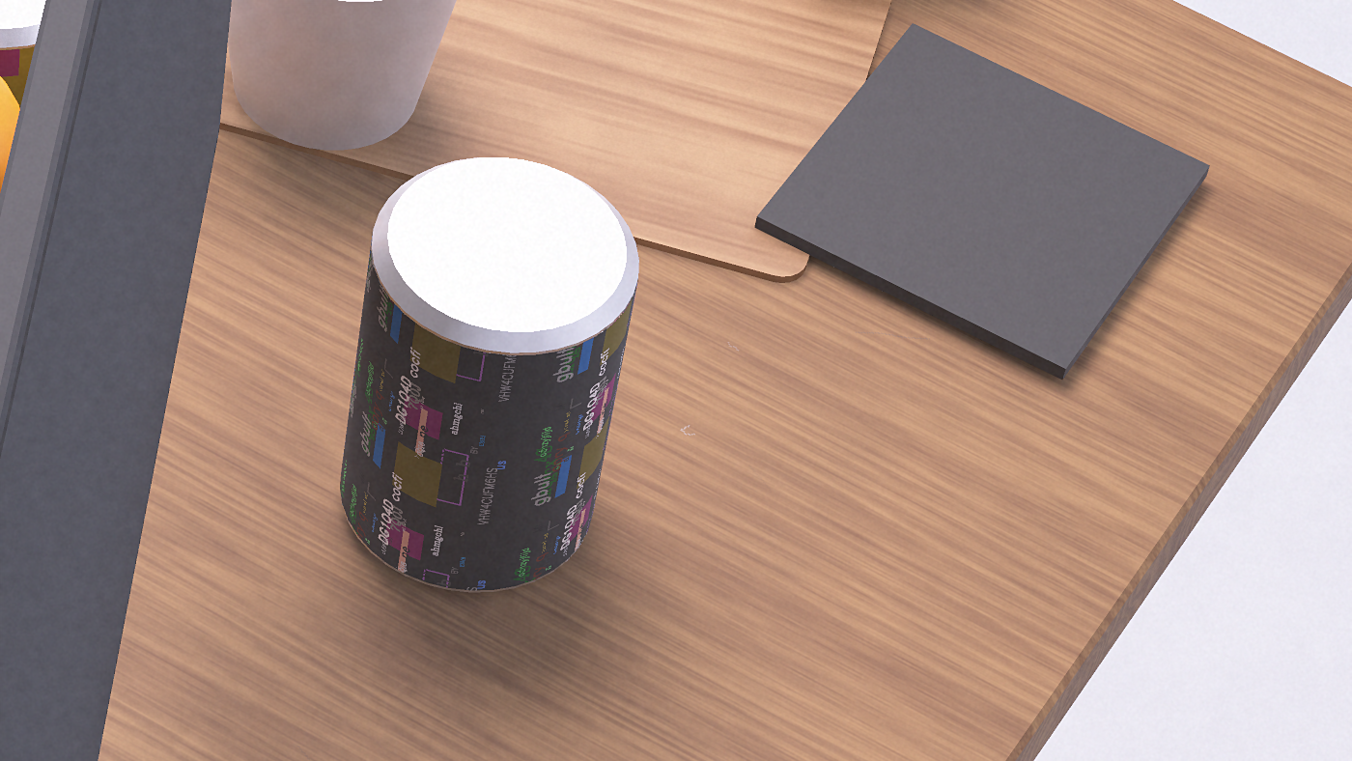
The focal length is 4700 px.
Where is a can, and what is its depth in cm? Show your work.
Location: (486, 372)
Opposite edges: (461, 590), (517, 159)
Span in the image = √((517 - 461)² + (590 - 159)²) = 435 px
Real span ≈ 12.6 cm
Depth = focal length · real span / span in the image = 4700 · 12.6 / 435 = 136.1 cm
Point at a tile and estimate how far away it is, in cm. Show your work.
Location: (984, 200)
Opposite edges: (832, 122), (1137, 273)
Span in the image = √((1137 - 832)² + (273 - 122)²) = 340 px
Real span ≈ 10.8 cm
Depth = focal length · real span / span in the image = 4700 · 10.8 / 340 = 149.3 cm
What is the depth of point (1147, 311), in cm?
146.2
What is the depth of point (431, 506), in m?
1.32
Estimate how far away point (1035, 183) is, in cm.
148.2
